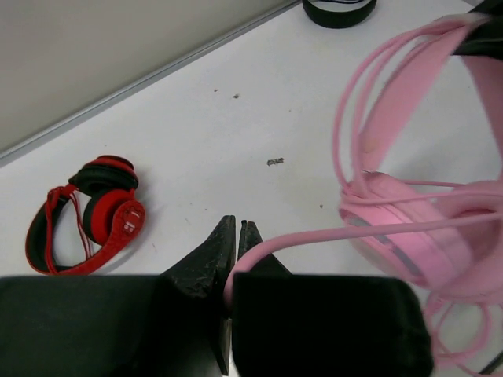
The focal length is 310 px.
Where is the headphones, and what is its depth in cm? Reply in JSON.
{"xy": [112, 220], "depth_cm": 42.4}
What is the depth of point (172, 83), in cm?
63.7
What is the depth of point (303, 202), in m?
0.486
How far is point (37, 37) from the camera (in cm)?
50.2
